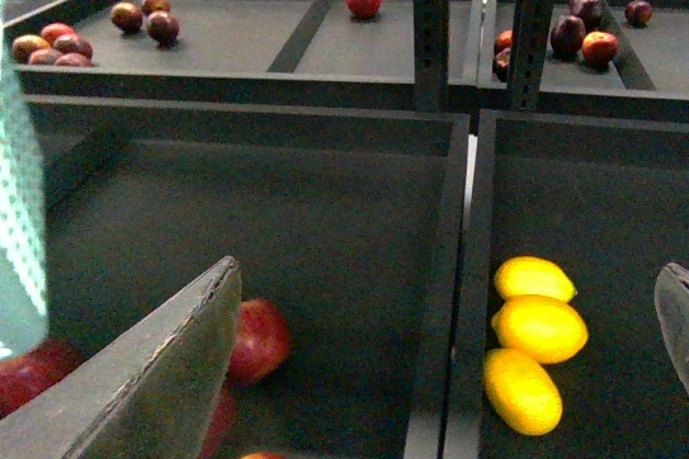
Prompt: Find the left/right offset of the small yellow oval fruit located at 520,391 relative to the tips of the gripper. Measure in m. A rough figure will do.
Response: right by 0.09

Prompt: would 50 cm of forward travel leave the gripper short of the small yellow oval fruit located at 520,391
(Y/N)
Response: N

